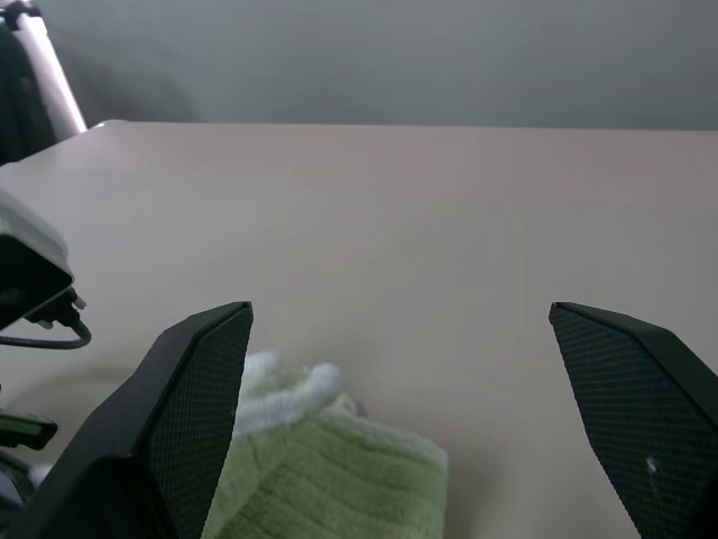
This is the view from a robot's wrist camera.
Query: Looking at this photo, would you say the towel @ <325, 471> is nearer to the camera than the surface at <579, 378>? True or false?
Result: False
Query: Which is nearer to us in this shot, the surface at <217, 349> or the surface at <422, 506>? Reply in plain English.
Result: The closer one is the surface at <217, 349>.
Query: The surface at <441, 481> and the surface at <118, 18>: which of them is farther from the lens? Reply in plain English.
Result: The surface at <118, 18> is the more distant one.
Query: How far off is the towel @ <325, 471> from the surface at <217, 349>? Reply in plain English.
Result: ~5.2 inches
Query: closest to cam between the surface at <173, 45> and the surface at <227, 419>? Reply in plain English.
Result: I'd say the surface at <227, 419>.
